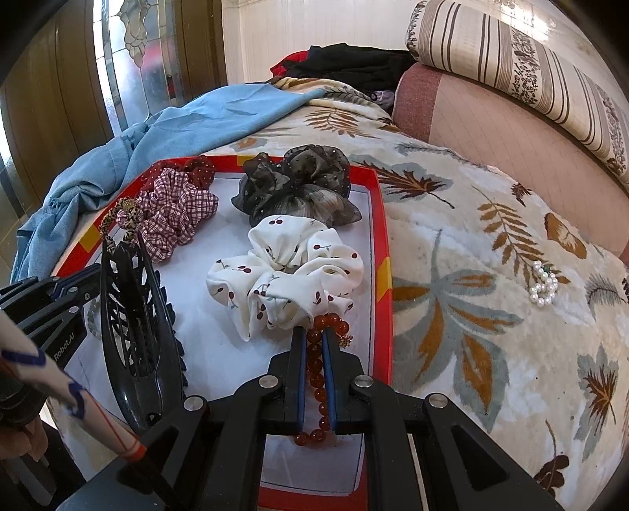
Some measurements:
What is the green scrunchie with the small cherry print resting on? The scrunchie with the cherry print is white rather than green, and it rests on a white tray with a red border.
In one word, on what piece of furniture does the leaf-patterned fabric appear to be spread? Bed.
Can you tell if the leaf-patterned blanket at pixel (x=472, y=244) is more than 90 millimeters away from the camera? Yes
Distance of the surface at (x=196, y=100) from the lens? 515 millimeters
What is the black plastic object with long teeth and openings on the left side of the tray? It appears to be a black plastic hair claw clip.
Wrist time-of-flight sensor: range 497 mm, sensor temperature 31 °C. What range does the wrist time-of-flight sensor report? The wrist time-of-flight sensor reports a range of 497 mm.
